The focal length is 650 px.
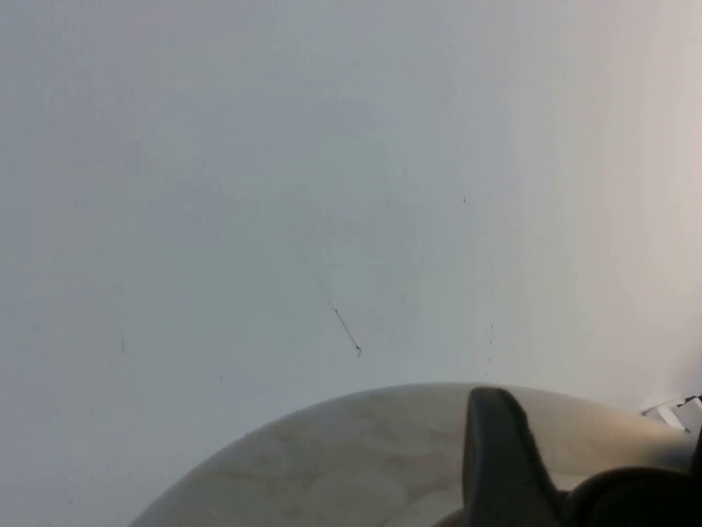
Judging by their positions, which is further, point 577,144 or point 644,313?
point 644,313

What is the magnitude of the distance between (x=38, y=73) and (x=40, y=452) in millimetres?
227

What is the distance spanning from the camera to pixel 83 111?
35.4 cm

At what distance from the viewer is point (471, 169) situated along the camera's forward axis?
532 mm

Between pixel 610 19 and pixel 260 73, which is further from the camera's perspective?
pixel 610 19

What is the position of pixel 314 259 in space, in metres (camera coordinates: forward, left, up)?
(0.489, 0.029, 0.005)

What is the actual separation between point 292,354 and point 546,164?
0.274 metres

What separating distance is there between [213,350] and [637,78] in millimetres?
447

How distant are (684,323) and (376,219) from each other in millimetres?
519

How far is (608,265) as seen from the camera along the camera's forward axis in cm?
70.5

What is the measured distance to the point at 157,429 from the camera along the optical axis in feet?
1.506

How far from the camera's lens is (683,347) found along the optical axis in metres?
0.855

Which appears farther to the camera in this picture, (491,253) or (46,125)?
(491,253)

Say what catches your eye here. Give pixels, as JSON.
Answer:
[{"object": "black knob", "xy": [643, 499]}]

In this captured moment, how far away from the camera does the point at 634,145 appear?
25.23 inches

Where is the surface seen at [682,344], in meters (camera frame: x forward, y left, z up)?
(0.849, -0.423, -0.100)

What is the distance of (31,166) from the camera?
349mm

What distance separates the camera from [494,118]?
52.1 centimetres
